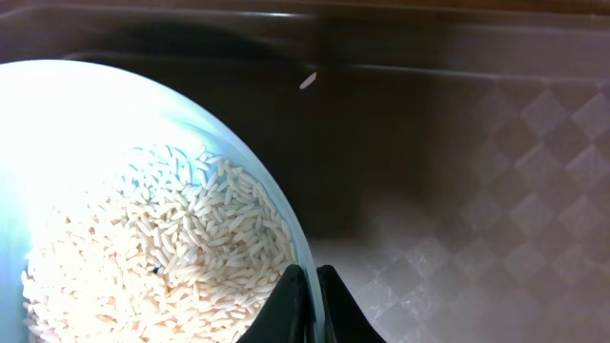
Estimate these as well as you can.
Where along the depth axis is the surface at (50, 203), counting from the camera (mm)?
Answer:
101
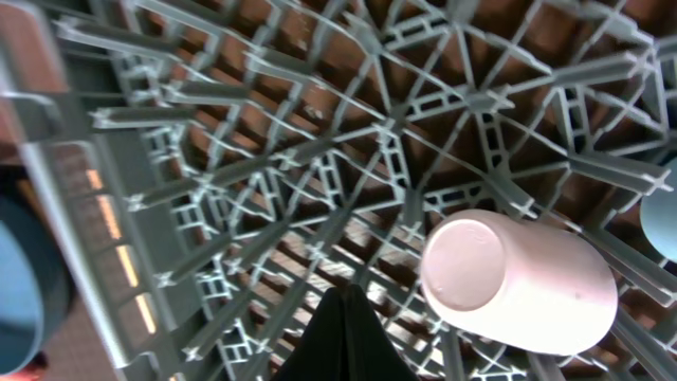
Where along the depth axis is the surface at (602, 255), counting from the camera (mm)?
Answer:
206
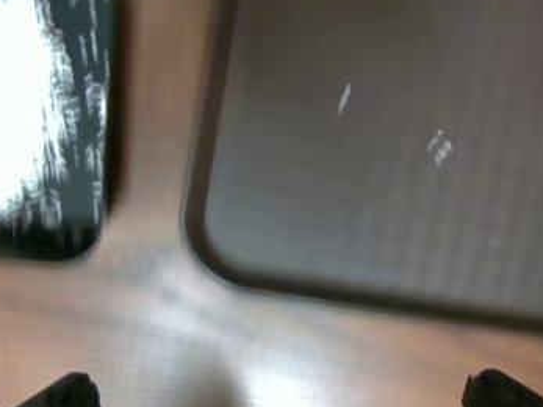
Where along the depth axis is the surface at (384, 36), counting from the camera (mm)?
Answer:
321
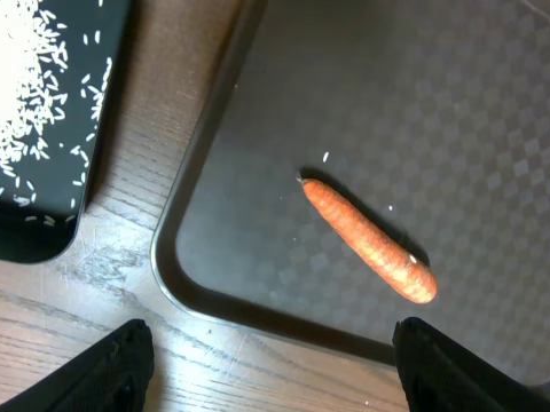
Where along the depth axis is the surface at (342, 144), counting from the camera (mm)?
Answer:
256
